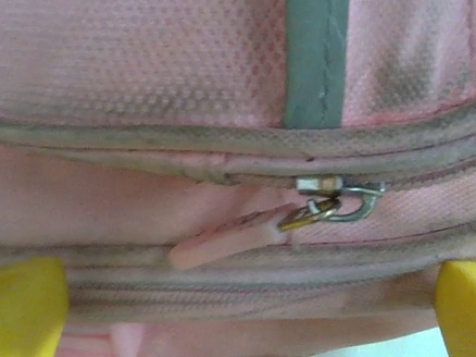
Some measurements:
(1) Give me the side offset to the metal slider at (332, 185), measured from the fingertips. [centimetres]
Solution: Right by 1.5 cm
